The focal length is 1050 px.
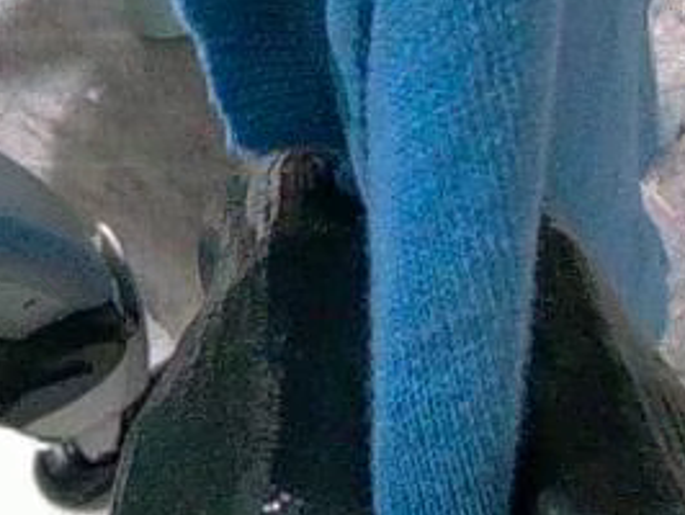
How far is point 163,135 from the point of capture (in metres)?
0.927

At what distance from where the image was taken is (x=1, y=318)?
0.428 m

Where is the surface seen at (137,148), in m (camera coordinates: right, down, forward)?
(-0.184, -0.098, 0.924)

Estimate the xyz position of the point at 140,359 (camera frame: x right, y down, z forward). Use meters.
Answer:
(-0.108, 0.054, 0.564)

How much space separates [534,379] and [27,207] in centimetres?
37.7

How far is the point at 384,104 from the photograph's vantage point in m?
0.061

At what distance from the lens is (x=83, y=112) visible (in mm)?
939

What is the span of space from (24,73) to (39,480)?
0.377 meters

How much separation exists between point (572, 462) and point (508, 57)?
2.3 cm

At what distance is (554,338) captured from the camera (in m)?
0.068

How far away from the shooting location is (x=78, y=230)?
46.8 centimetres

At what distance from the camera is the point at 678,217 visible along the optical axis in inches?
34.67

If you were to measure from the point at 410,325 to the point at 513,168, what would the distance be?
0.010m

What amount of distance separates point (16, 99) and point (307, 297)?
0.939m

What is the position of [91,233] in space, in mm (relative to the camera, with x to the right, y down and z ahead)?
(-118, -12, 490)

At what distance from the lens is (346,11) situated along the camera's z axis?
6.3 centimetres

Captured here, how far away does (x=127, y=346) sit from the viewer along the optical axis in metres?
0.518
